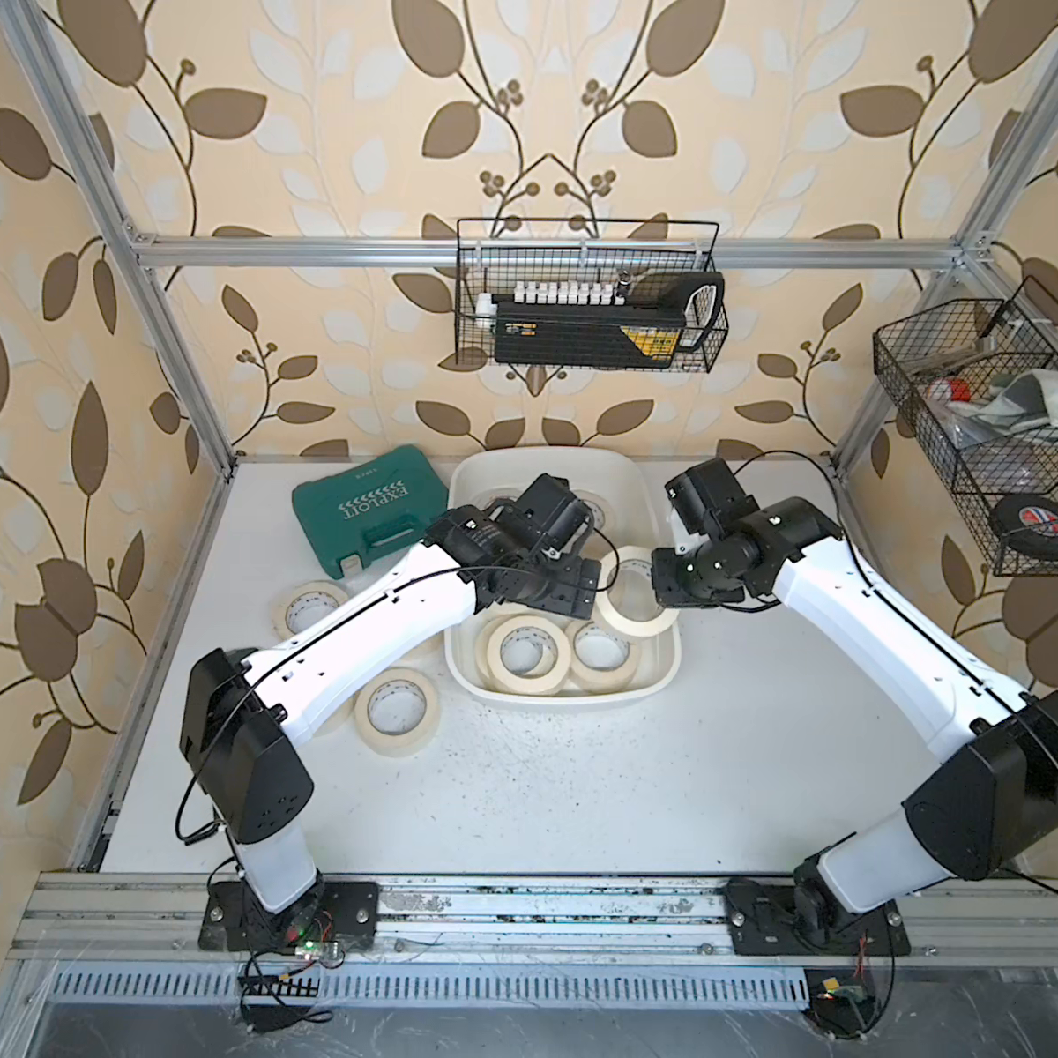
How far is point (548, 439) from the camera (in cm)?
123.9
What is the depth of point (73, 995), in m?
0.711
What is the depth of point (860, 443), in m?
1.208
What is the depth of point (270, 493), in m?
1.210
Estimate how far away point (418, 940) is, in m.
0.745
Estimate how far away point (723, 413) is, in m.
1.189
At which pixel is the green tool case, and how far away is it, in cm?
(353, 515), 108.5 cm
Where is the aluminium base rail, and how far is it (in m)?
(443, 938), 0.743 m
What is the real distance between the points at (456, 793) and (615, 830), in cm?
21.2
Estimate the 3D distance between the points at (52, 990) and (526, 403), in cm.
101.8
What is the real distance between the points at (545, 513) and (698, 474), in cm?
16.8
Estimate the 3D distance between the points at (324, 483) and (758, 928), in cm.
89.0
